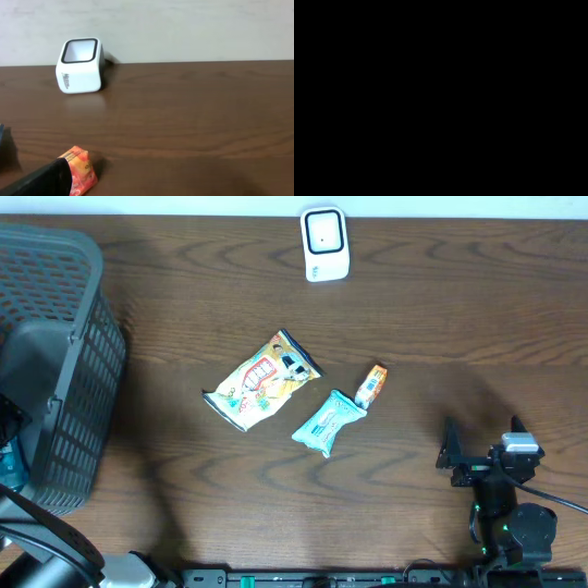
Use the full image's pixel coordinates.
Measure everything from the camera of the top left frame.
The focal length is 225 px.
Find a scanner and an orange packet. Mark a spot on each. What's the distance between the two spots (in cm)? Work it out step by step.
Scanner: pixel (79, 65), depth ≈ 44.7 cm
Orange packet: pixel (78, 173), depth ≈ 24.8 cm
Offset in the image plane ≈ 17.1 cm
Depth offset = 44.7 − 24.8 = 19.9 cm
Distance = √(offset in the image plane² + depth offset²) = √(17.1² + 19.9²) = 26.2 cm
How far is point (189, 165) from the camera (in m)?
0.299
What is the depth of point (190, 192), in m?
0.264
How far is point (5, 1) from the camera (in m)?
0.519
